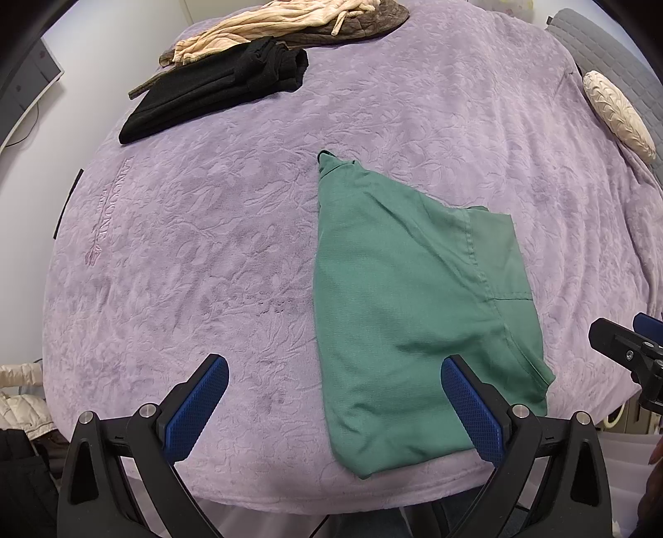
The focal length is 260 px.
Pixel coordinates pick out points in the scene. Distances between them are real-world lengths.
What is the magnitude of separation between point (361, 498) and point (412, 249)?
27.8 centimetres

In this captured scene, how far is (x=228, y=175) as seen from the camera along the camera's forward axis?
1.120 feet

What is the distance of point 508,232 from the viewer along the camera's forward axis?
263mm

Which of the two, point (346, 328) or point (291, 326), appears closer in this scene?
point (346, 328)

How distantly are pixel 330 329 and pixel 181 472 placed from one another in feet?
0.91

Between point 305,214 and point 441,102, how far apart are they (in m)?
0.38

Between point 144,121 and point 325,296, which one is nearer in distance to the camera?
point 325,296

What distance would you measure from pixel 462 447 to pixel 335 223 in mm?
273

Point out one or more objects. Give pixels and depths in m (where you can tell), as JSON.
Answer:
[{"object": "grey quilted headboard", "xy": [600, 45]}, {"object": "cream cushion", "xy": [617, 111]}, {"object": "purple bedspread", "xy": [206, 231], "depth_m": 0.315}, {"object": "folded black garment", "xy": [216, 86], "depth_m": 0.366}, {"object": "green garment", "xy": [410, 306], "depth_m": 0.229}]

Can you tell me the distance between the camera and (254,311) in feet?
0.91

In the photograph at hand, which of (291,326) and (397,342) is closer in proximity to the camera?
(397,342)

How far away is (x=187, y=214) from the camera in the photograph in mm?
325

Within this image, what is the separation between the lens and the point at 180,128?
399 mm

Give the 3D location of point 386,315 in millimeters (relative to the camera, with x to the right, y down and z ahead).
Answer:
(50, 31, 226)

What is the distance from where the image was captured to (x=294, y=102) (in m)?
0.39

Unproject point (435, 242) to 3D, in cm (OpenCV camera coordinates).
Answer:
(11.4, -4.2, 26.2)

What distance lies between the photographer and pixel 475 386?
8.0 cm

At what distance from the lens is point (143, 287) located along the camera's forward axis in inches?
11.60
